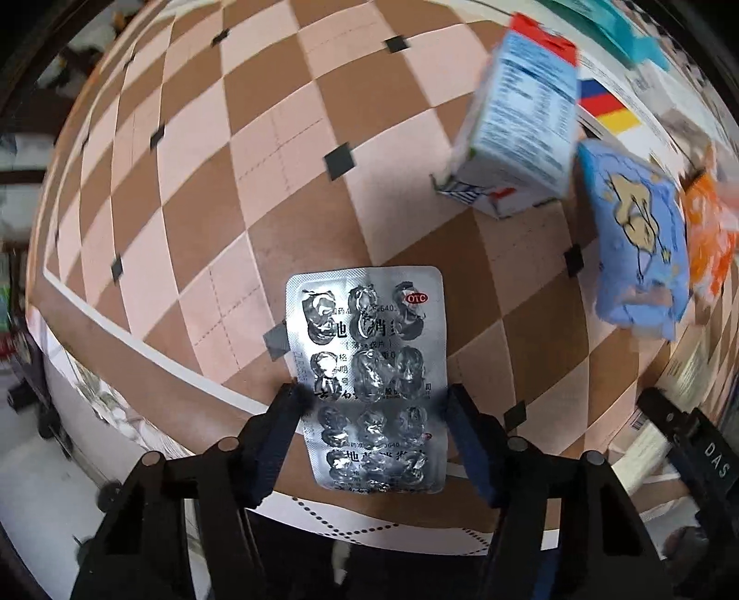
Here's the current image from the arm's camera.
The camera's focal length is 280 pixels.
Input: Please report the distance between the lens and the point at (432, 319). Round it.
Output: 0.11 m
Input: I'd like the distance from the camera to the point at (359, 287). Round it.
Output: 0.12 m
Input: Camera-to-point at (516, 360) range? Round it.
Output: 0.14 m
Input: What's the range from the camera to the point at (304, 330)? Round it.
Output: 0.12 m
